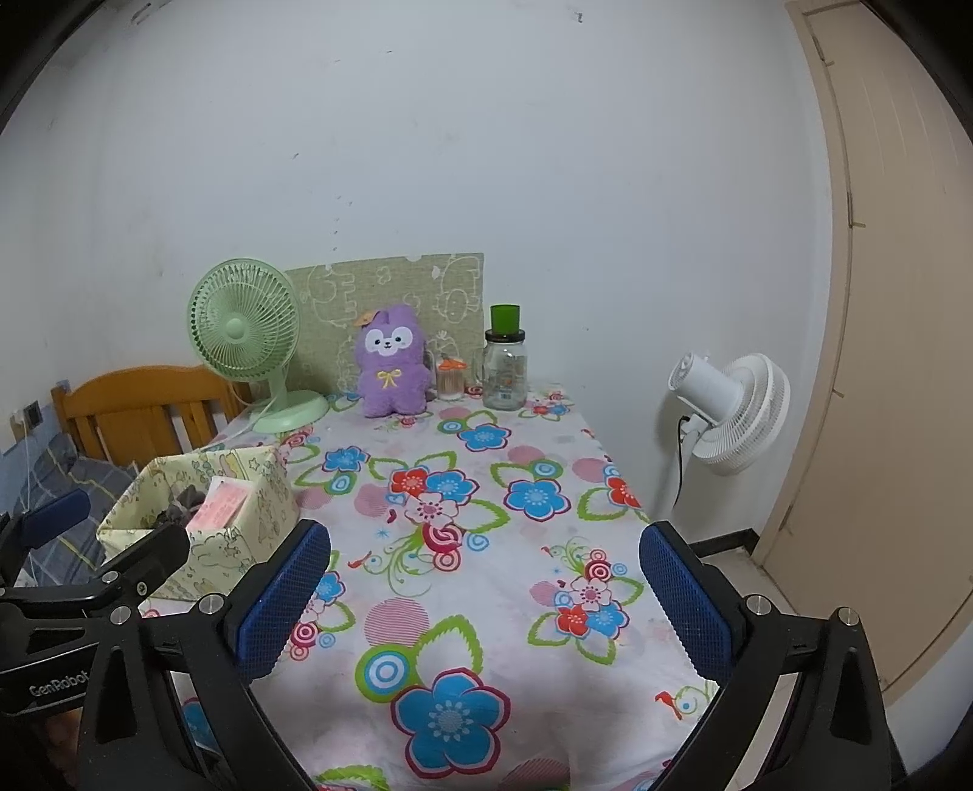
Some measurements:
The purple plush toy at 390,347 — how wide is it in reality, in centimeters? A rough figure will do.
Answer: About 13cm
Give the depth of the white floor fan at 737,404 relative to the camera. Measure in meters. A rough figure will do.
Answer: About 0.66m
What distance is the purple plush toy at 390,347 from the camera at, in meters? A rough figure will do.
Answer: About 0.67m
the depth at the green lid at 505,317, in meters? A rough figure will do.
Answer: About 0.64m
